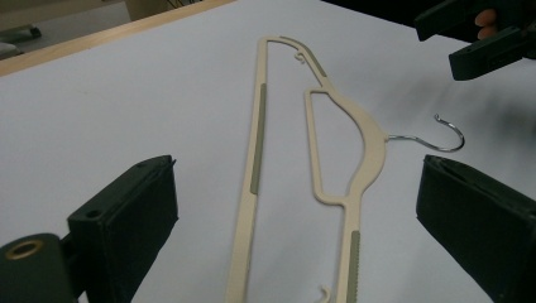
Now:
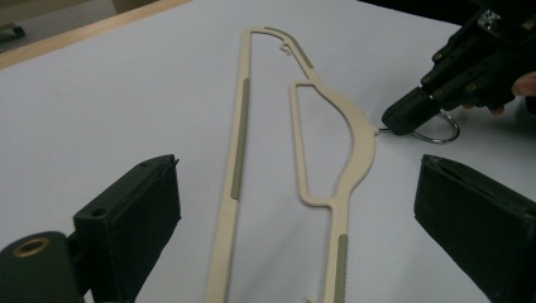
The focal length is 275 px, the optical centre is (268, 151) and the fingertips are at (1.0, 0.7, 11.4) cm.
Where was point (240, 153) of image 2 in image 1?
[258, 152]
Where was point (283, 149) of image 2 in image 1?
[299, 151]
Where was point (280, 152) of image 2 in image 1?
[295, 153]
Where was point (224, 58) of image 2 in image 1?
[241, 64]
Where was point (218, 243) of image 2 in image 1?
[238, 233]
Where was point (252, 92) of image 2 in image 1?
[268, 97]
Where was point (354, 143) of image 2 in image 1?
[365, 148]
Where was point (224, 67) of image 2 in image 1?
[241, 72]
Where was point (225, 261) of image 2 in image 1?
[246, 250]
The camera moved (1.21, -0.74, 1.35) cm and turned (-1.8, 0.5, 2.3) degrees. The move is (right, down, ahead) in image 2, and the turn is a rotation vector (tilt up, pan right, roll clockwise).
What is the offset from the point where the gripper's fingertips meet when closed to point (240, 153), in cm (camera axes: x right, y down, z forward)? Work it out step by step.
In image 1: (258, 152)
Lens distortion: small
Corrected for the turn = (258, 152) rotated by (1.8, -0.5, -2.3) degrees = (255, 144)
Parallax in x = 255 - 240 = 15 px
Pixels from centre = 255 - 268 = -13 px
Depth = (focal length * move right - pixels from centre * move ahead) / parallax = (275 * 1.21 - (-13) * 1.35) / 15 = (332.75 - (-17.55)) / 15 = 350.3 / 15 = 23.4 cm
Right of the camera = (x - centre x) * depth / focal length = (240 - 268) * 23.4 / 275 = -2.4 cm
Down from the camera = (y - centre y) * depth / focal length = (153 - 151) * 23.4 / 275 = 0.2 cm
From the fingertips = (right, down, depth) - fingertips = (-2.4, 0.2, 23.4) - (1.0, 0.7, 11.4) = (-3.4, -0.5, 12.0) cm
Is that point where the fingertips would close? no
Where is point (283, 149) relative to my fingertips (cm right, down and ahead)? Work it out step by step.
In image 1: (299, 151)
Lens distortion: small
Corrected for the turn = (299, 151) rotated by (1.8, -0.5, -2.3) degrees = (296, 141)
Parallax in x = 296 - 283 = 13 px
Pixels from centre = 296 - 268 = 28 px
Depth = (focal length * move right - pixels from centre * move ahead) / parallax = (275 * 1.21 - 28 * 1.35) / 13 = (332.75 - 37.8) / 13 = 294.95 / 13 = 22.7 cm
Right of the camera = (x - centre x) * depth / focal length = (283 - 268) * 22.7 / 275 = 1.2 cm
Down from the camera = (y - centre y) * depth / focal length = (149 - 151) * 22.7 / 275 = -0.2 cm
From the fingertips = (right, down, depth) - fingertips = (1.2, -0.2, 22.7) - (1.0, 0.7, 11.4) = (0.2, -0.9, 11.3) cm
Is that point where the fingertips would close? no
